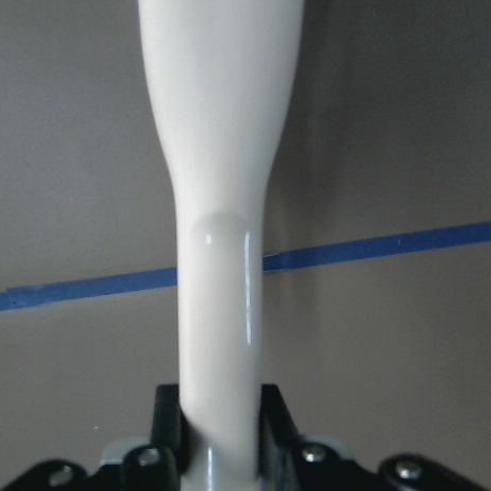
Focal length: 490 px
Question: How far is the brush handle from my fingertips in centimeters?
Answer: Close to 11.4cm.

